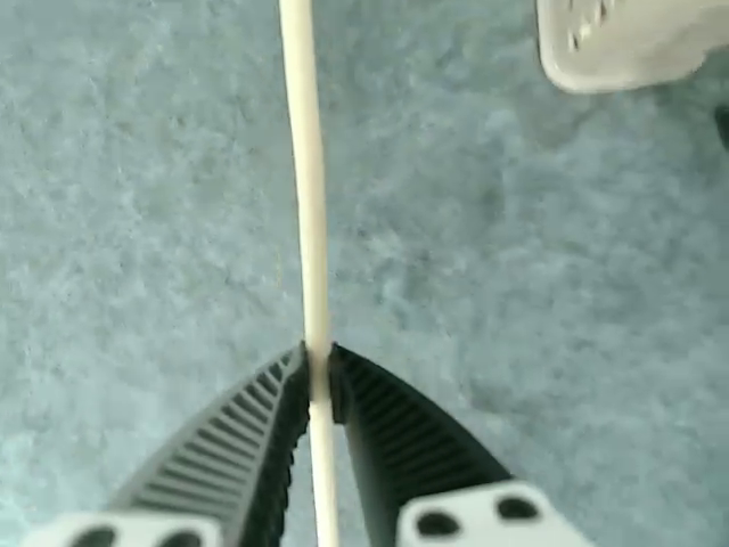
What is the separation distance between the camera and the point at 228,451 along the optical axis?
0.089m

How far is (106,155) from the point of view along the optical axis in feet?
0.793

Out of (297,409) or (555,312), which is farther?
(555,312)

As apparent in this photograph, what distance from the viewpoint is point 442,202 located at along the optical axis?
0.720 ft

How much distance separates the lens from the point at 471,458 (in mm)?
87

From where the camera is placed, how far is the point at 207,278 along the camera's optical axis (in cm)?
24.7

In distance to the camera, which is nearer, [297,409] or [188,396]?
[297,409]

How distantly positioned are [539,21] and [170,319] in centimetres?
21.0

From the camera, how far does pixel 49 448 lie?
288mm

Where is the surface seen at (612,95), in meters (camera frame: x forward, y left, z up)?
(0.208, -0.104, 0.068)

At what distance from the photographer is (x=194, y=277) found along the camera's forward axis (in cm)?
24.9

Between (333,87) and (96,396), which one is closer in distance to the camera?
(333,87)

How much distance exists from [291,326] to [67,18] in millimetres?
168

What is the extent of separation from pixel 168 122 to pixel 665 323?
0.237 m

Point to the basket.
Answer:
(638, 47)

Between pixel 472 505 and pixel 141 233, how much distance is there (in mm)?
217

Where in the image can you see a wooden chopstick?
[304, 170]

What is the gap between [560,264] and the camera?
0.730ft

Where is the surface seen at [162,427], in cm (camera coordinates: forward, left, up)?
(27.0, 10.0, -8.4)
